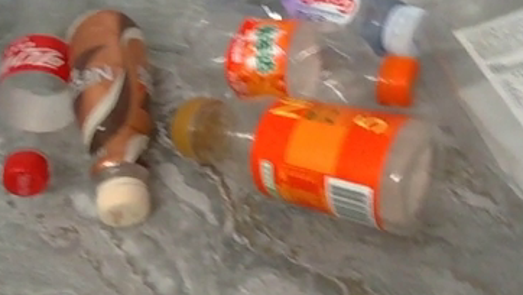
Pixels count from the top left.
To fit around the brown bottle located at x=111, y=80, the fingers should spread 4.9 cm.
From the image, the width of the orange cap located at x=398, y=77 is estimated at 2.2 cm.
The scene depth at the brown bottle located at x=111, y=80 is 37.7 cm.
The red cap located at x=25, y=171 is approximately 2.9 cm in width.
